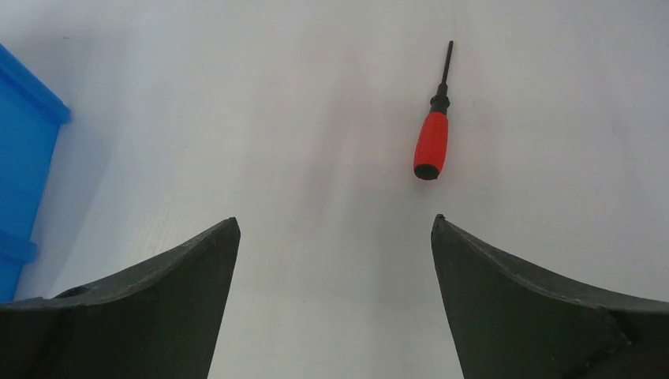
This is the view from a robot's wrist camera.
**Question:** The screwdriver at x=432, y=142, left of the hand or right of it? Reply in plain English.
**Answer:** Going by the photo, right.

**Question:** Tell me how much farther the gripper must advance to line up with the screwdriver at x=432, y=142. Reply in plain English.
**Answer:** Approximately 10.7 cm.

